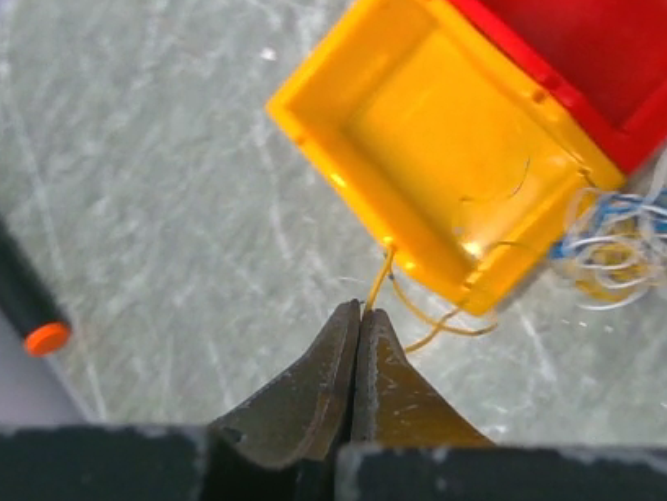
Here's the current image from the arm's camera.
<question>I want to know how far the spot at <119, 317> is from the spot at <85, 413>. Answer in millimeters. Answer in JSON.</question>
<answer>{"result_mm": 92}</answer>
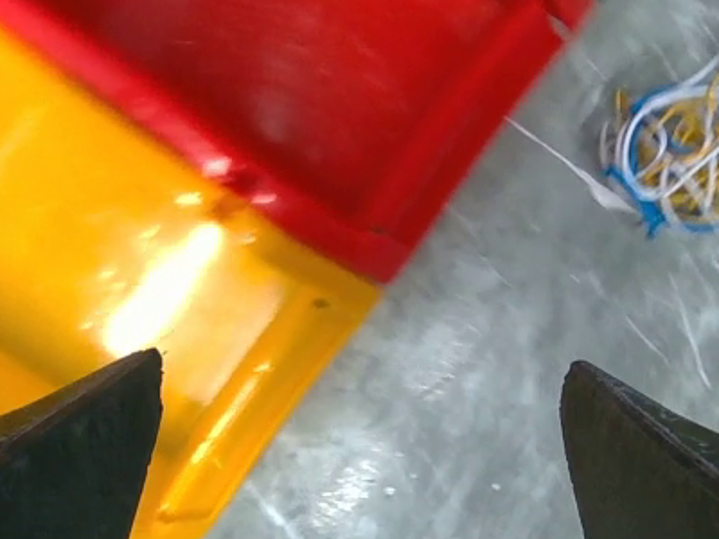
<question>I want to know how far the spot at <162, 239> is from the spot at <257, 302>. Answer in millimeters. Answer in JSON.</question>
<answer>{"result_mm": 43}</answer>
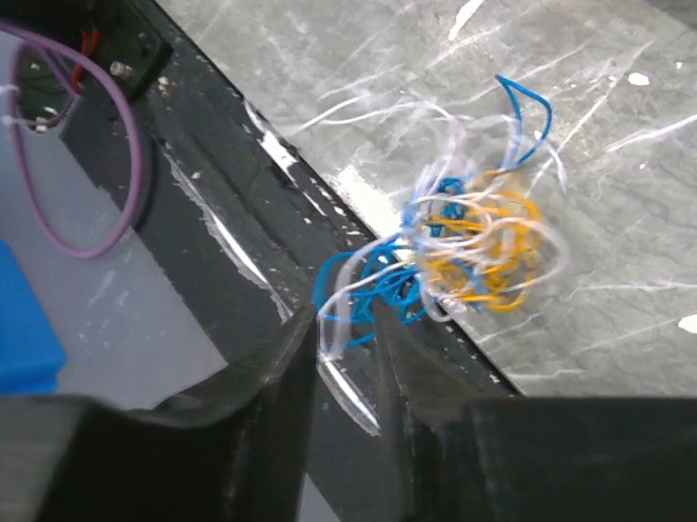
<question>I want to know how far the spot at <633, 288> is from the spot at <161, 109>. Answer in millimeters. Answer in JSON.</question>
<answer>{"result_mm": 303}</answer>
